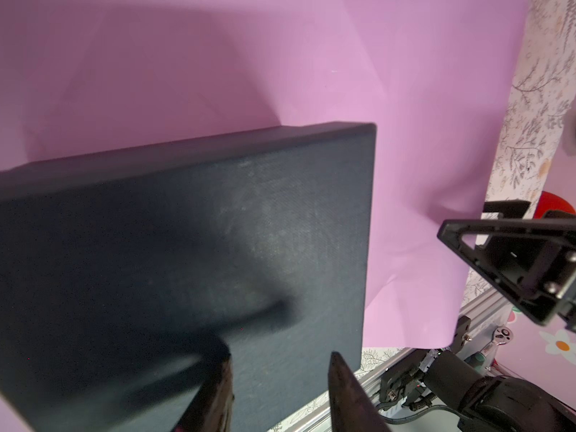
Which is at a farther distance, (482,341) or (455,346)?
(482,341)

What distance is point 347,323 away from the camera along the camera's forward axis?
12.1cm

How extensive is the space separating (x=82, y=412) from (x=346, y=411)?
0.261 feet

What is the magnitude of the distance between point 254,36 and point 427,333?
312 millimetres

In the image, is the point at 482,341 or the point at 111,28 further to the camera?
the point at 482,341

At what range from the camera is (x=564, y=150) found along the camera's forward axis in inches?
16.98

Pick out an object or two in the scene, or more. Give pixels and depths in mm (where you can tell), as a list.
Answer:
- gift box (134,243): 64 mm
- paper (413,112)

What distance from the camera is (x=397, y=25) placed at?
0.176 m

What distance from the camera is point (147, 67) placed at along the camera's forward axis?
114mm

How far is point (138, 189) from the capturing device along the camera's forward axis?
6.1cm

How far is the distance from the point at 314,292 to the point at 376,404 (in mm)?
351

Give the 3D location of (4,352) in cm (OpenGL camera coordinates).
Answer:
(-7.2, -3.2, -5.7)

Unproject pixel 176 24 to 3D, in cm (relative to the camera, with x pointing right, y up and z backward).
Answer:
(-5.3, 8.4, -11.6)

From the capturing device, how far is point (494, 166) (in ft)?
1.024

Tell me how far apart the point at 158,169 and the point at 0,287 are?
43mm

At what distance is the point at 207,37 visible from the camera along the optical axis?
0.123 meters

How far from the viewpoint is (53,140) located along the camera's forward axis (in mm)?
105

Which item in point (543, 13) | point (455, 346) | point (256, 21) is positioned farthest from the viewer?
point (455, 346)
